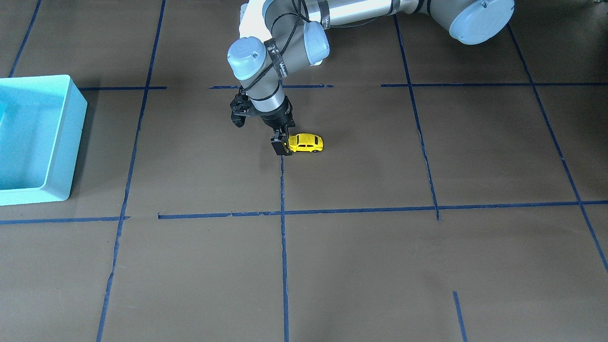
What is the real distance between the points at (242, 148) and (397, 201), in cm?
44.0
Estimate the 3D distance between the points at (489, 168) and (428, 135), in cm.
18.8
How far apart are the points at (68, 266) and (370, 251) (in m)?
0.711
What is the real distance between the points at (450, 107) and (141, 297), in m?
0.975
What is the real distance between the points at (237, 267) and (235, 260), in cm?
1.7
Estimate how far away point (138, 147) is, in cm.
88.8
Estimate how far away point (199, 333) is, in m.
0.715
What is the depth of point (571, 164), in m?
0.927
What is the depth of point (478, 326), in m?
0.747
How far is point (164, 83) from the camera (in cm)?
97.5
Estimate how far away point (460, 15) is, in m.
0.676
